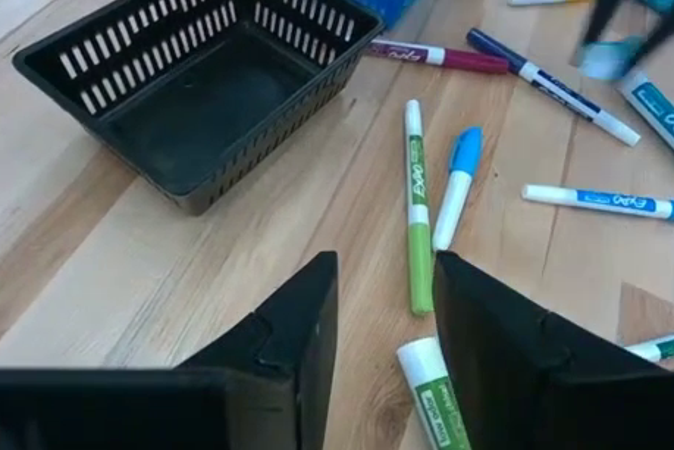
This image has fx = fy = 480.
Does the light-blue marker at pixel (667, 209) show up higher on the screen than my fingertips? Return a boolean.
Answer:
True.
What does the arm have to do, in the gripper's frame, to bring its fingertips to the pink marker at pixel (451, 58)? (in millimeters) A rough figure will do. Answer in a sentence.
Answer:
62 mm to the right, 31 mm up and 243 mm forward to get there.
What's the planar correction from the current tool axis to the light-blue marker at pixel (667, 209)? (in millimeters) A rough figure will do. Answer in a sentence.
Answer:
In the tool frame, pointing the fingers straight at the light-blue marker at pixel (667, 209) calls for a shift of 179 mm to the right and 49 mm down.
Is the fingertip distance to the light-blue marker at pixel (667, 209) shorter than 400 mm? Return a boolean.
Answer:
True
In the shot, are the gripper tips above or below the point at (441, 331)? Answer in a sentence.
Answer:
The gripper tips appear above the point at (441, 331) in the shot.
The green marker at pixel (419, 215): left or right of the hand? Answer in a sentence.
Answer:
For the green marker at pixel (419, 215), it's right.
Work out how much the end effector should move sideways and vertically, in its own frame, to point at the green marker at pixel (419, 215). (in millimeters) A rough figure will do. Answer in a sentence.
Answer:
To line the gripper up with the green marker at pixel (419, 215) in its own frame, it should move 29 mm to the right and 42 mm down.
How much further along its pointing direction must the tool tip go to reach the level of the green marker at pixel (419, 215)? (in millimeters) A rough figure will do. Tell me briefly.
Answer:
138 mm or so.
